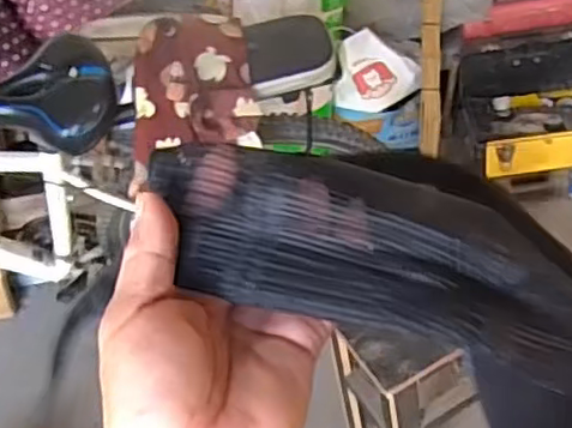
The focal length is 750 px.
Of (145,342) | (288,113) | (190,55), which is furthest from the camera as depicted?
(288,113)

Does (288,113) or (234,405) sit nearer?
(234,405)

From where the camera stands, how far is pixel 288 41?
1.261 m

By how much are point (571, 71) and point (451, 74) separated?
0.319 meters

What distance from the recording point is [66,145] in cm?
117.0

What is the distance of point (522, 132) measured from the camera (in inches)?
70.32

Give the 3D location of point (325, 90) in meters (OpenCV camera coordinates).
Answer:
(0.090, -0.283, 1.694)

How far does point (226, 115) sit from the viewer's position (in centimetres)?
114.4

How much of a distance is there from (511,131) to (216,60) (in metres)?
0.911

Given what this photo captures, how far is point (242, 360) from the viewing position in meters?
0.289

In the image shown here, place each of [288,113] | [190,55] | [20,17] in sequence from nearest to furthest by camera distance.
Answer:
1. [190,55]
2. [288,113]
3. [20,17]

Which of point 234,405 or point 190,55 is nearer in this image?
point 234,405

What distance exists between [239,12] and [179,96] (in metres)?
0.616

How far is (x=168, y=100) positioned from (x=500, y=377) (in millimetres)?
956

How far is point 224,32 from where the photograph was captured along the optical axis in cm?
119.3

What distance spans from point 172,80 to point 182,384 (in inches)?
36.56

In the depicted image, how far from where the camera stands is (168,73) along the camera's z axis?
1.144 m

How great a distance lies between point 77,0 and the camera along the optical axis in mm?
1644

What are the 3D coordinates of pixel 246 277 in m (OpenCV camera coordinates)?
(-0.015, 0.024, 0.288)

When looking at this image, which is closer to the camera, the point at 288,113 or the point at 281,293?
the point at 281,293

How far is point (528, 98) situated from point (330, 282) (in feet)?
5.652

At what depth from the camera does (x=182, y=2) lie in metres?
1.741

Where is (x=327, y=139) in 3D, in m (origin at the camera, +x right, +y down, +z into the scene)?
(0.077, -0.136, 1.357)
